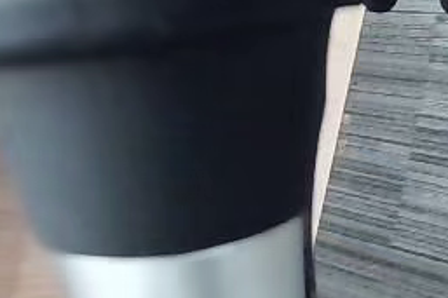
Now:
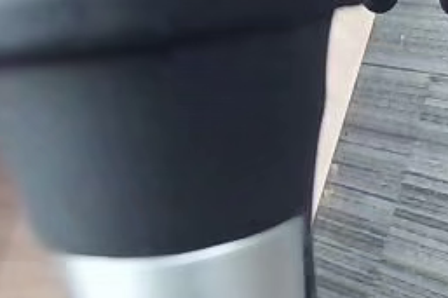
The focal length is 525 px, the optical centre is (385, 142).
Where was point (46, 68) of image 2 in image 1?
on the gripper
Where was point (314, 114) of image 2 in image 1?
on the gripper
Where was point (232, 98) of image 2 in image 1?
on the gripper
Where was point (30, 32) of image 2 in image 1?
on the gripper
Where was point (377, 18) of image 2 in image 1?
out of view
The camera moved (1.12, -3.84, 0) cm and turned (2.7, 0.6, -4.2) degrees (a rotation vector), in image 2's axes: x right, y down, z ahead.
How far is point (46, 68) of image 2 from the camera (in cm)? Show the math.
Same point in image 1: it moves with the camera, so can't triangulate
Depth ~ 5.1 cm
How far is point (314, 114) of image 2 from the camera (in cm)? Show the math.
Same point in image 1: it moves with the camera, so can't triangulate
Depth ~ 6.6 cm
